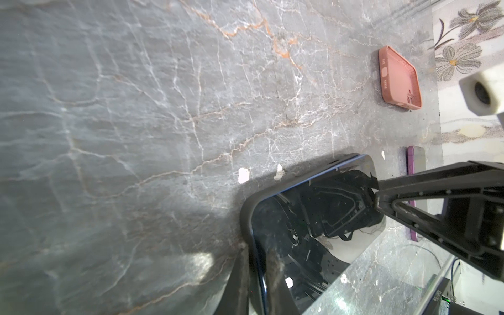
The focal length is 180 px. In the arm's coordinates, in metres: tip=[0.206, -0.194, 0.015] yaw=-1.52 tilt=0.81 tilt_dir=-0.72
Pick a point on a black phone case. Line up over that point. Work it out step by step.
Black phone case: at (245, 215)
Spot straight below the gripper: (255, 256)
Offset right in the picture ≈ -0.002 m
Offset up in the picture ≈ 0.019 m
Picture right, in the arm's axes = (cos(yaw), sin(yaw)) = (cos(-1.52), sin(-1.52)) = (0.051, -0.999)
Picture up, in the arm's axes = (-sin(yaw), cos(yaw)) = (0.999, 0.051)
Move = offset right × picture right + offset up × picture up = -0.002 × (0.051, -0.999) + 0.019 × (0.999, 0.051) = (0.019, 0.003) m
Goal = tip + move = (0.206, -0.194) + (0.019, 0.003) = (0.225, -0.191) m
Length of the move = √(0.019² + 0.003²) = 0.019 m
Already lined up (within 0.02 m)? 0.019 < 0.02, so yes
